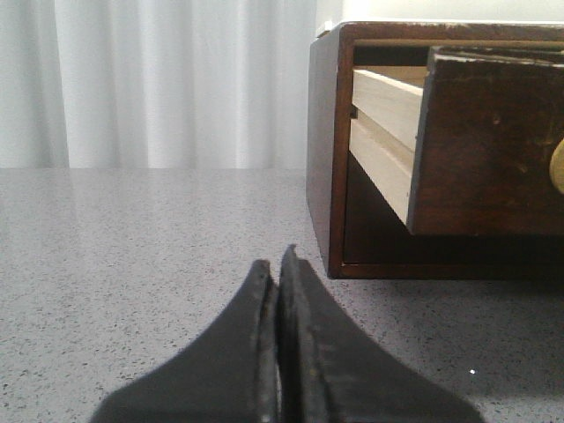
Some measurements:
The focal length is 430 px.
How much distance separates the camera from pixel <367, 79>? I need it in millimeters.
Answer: Its depth is about 290mm.
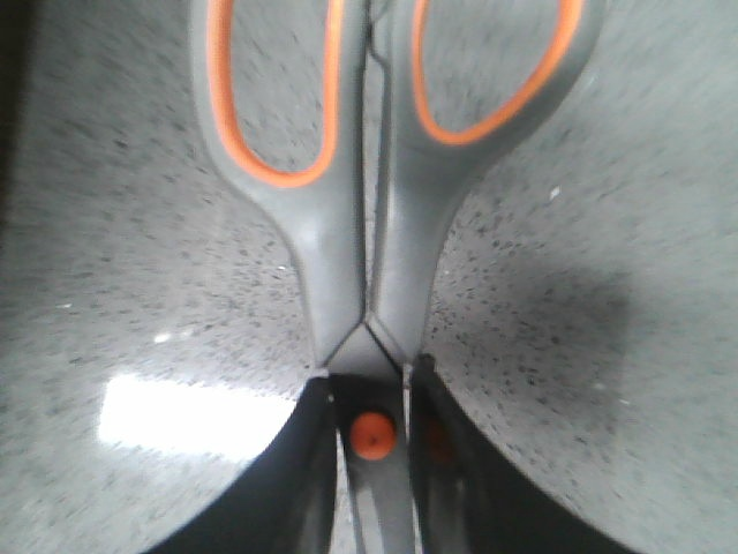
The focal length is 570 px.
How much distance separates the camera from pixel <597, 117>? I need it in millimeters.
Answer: Its depth is about 255mm.
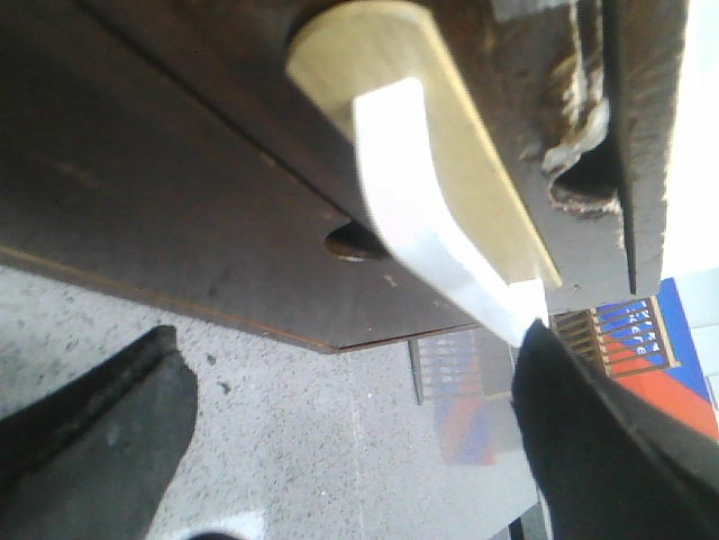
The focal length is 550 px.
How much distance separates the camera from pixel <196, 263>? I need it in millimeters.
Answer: Its depth is about 206mm.
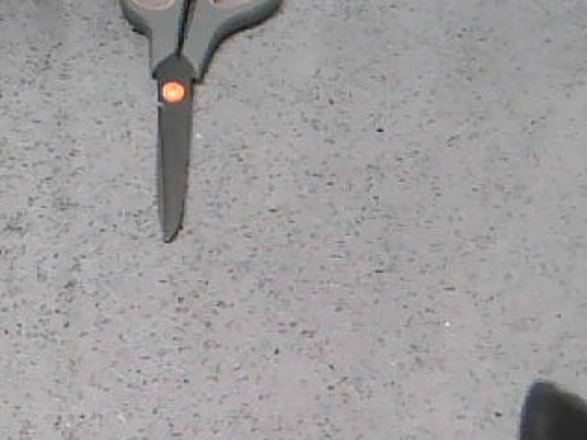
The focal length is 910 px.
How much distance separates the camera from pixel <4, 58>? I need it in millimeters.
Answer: Its depth is about 408mm.
